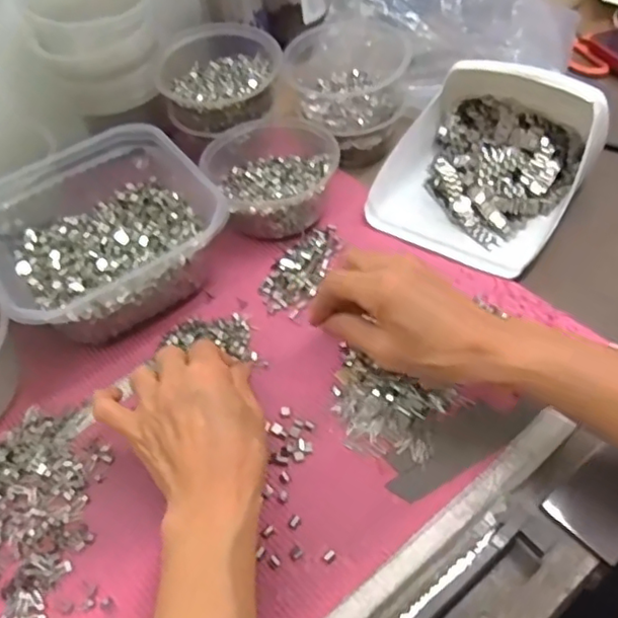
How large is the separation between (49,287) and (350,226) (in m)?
0.250

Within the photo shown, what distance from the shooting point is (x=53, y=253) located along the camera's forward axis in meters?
0.520

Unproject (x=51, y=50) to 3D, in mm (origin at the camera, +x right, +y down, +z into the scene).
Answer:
(-225, -226, 544)

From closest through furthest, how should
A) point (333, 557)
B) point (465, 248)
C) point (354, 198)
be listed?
point (333, 557), point (465, 248), point (354, 198)

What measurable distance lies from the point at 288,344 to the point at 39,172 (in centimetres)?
25.3

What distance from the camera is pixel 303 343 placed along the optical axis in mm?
466

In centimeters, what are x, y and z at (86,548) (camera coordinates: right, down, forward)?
(-13.7, 14.8, 38.5)

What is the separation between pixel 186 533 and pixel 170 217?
0.288m

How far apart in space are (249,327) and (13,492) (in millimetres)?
195

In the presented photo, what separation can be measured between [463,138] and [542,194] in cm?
8.8

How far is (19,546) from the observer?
387 millimetres

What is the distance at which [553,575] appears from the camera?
360 millimetres

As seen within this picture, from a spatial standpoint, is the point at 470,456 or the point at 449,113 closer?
the point at 470,456

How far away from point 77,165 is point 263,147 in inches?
6.77

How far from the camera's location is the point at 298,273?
50.5 cm

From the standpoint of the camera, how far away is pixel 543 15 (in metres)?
0.676

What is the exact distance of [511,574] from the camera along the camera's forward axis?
36.2cm

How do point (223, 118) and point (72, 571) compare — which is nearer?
point (72, 571)

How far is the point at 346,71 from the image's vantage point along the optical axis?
2.004ft

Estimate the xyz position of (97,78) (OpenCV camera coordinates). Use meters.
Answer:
(-0.192, -0.210, 0.568)

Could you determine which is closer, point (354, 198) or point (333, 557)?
point (333, 557)

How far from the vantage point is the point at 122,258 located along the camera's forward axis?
52.3cm

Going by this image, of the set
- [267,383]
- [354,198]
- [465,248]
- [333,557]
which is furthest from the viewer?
[354,198]
